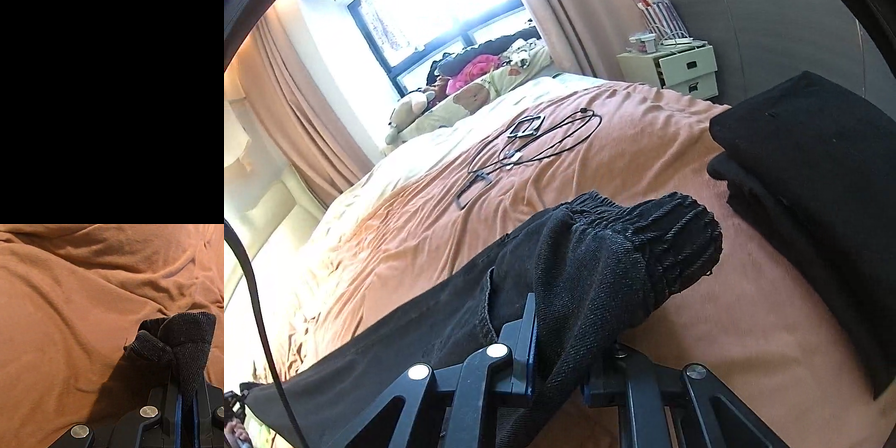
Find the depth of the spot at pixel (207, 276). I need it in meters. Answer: It's about 0.429 m away.
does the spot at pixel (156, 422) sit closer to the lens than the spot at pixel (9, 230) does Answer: yes
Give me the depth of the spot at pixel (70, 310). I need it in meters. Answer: It's roughly 0.306 m from the lens.
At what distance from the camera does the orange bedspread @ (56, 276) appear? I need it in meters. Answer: The depth is 0.316 m.
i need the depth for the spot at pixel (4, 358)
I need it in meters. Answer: Looks like 0.246 m.
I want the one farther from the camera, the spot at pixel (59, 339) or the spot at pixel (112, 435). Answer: The farther one is the spot at pixel (59, 339).
